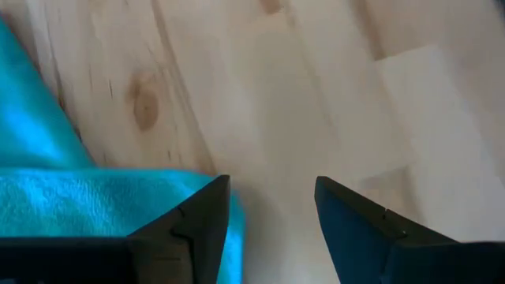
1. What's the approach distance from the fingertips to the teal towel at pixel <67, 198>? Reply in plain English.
3.9 centimetres along the approach axis.
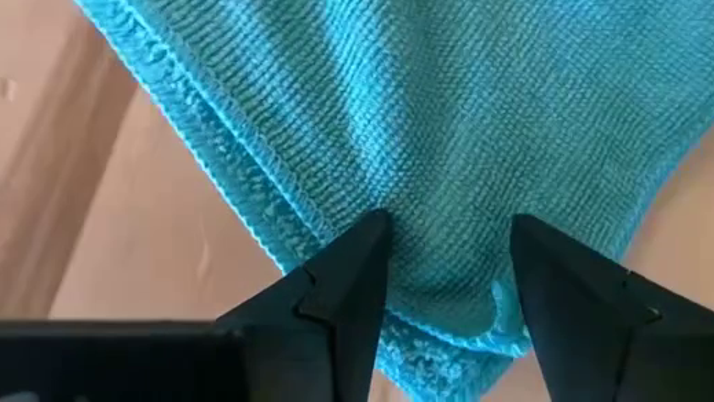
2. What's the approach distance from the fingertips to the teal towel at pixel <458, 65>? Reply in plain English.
1.7 centimetres along the approach axis.
